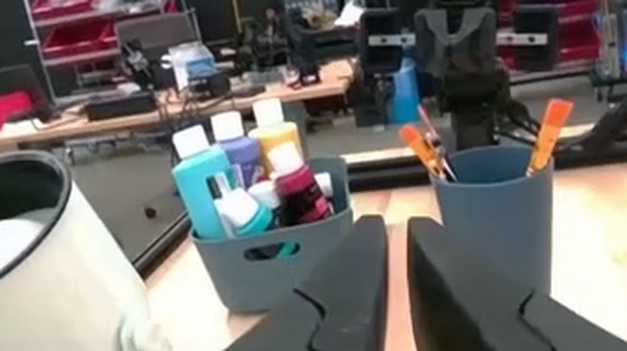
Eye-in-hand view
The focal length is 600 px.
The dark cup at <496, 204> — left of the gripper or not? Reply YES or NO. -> NO
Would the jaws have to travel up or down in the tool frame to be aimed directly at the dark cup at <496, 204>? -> down
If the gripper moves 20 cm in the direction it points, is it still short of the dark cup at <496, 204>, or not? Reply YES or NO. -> YES
